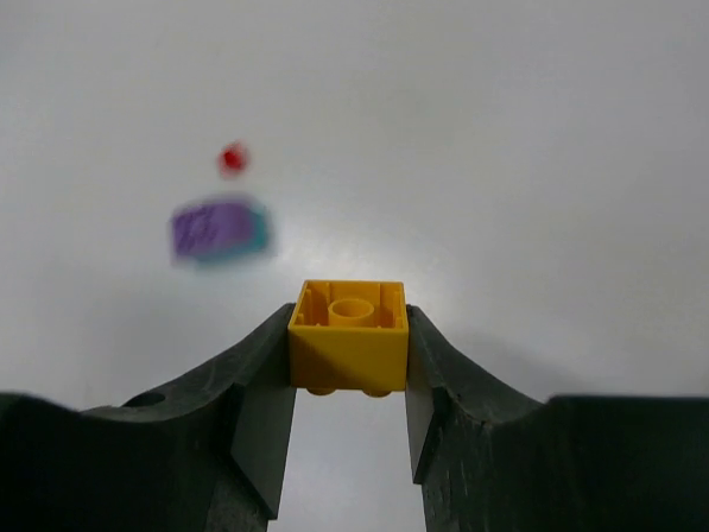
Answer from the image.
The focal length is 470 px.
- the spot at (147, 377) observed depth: 35.9 cm
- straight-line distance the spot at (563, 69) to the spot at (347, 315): 25.9 cm
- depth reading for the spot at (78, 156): 41.3 cm
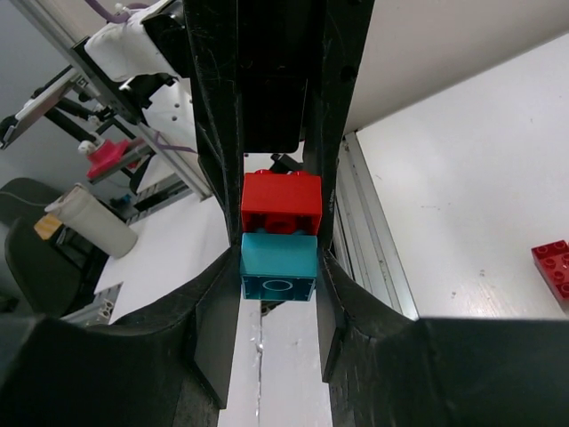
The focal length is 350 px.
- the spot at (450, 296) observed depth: 40.0 cm
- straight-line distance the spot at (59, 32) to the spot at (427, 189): 65.3 cm
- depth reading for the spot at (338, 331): 7.4 cm
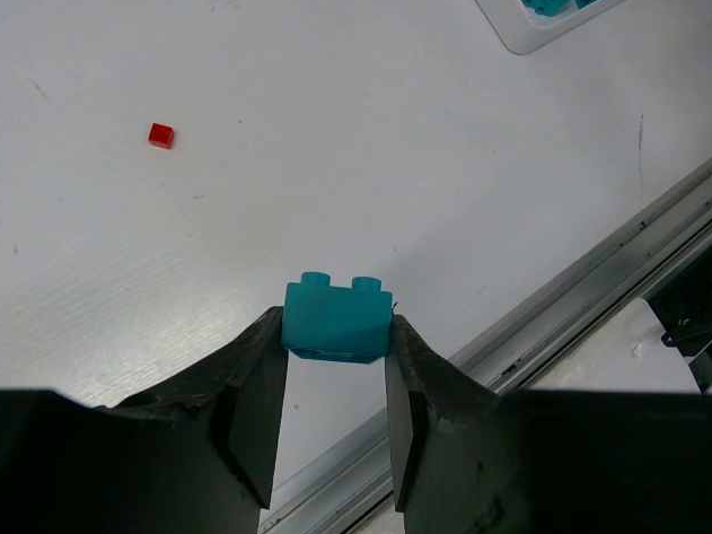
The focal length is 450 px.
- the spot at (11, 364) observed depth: 32.7 cm
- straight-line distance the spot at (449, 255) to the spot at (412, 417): 34.6 cm
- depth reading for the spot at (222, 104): 39.0 cm
